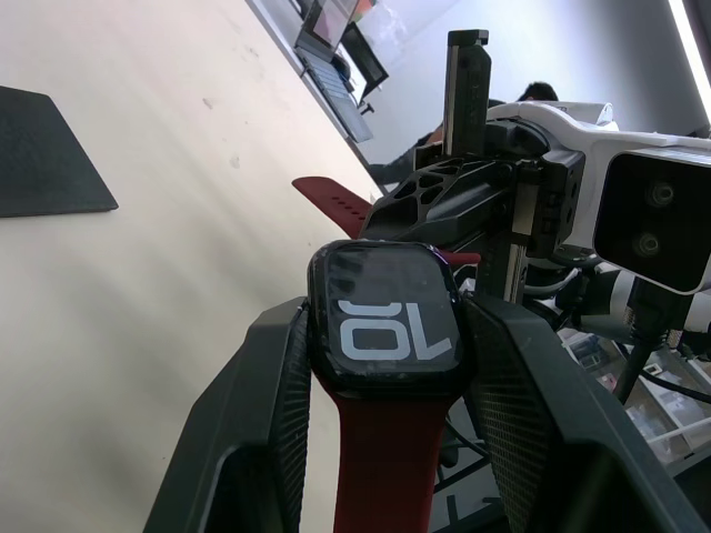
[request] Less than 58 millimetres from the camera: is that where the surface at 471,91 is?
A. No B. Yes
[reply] A
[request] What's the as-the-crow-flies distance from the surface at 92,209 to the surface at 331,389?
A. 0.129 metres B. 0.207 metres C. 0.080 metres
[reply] A
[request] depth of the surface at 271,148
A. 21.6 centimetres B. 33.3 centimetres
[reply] B
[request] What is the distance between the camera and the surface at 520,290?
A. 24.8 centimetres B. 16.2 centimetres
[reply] B
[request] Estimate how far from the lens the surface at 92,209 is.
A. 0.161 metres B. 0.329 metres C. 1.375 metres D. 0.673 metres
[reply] A
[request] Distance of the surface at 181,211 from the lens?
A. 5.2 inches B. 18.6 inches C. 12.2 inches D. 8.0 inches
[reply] D
